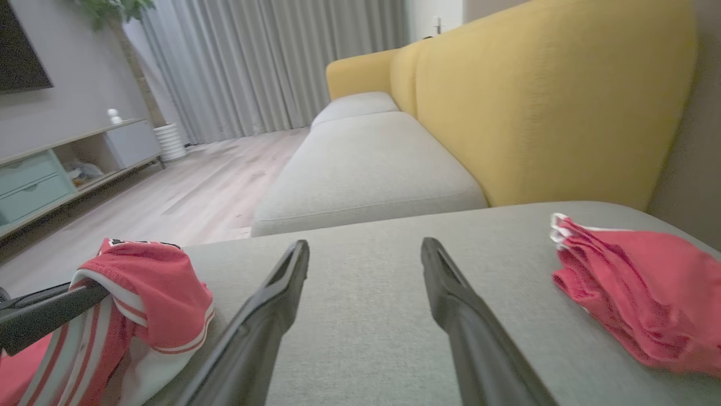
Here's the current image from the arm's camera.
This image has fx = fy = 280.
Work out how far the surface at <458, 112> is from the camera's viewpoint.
About 0.805m.
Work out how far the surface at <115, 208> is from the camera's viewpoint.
About 1.948m.
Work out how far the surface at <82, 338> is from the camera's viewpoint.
About 0.184m.
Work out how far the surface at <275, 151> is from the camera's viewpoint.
About 2.649m.
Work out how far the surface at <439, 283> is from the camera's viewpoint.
About 0.088m.
